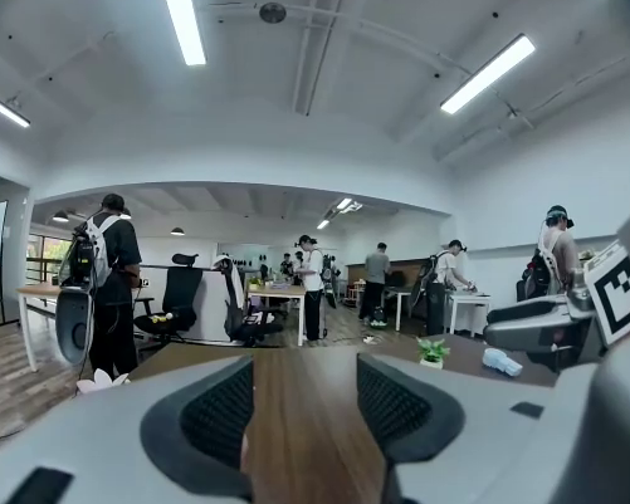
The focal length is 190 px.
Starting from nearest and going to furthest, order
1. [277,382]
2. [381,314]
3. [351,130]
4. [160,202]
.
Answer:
1. [277,382]
2. [351,130]
3. [381,314]
4. [160,202]

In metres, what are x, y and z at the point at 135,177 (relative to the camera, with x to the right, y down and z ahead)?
(-2.520, -1.100, 1.964)

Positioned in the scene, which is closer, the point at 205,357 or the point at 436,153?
the point at 205,357

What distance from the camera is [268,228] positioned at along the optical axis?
192.66 inches

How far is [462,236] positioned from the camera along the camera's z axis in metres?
2.870

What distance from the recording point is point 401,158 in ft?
9.319

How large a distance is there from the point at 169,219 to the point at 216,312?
4.039 m

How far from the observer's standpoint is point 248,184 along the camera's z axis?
7.658 ft

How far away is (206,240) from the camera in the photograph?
4522 mm

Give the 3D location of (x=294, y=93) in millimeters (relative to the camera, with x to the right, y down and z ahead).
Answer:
(-244, -2148, 2156)

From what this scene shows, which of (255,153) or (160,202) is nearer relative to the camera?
(255,153)

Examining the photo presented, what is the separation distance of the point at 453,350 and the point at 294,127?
3.015 meters

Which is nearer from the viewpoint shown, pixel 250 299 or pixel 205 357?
pixel 205 357

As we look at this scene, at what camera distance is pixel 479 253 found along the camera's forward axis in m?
2.625

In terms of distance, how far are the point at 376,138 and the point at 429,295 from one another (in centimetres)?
258.7

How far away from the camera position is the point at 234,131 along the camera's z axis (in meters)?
2.311

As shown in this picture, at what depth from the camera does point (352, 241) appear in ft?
17.289

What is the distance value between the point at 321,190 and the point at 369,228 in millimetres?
3146

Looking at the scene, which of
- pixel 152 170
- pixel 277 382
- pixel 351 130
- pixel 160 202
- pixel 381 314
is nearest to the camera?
pixel 277 382

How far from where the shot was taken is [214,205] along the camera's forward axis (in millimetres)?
4484

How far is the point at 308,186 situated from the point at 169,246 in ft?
14.151

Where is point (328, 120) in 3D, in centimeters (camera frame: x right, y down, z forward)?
(23.0, -203.7, 262.2)

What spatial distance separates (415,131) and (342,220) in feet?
10.111
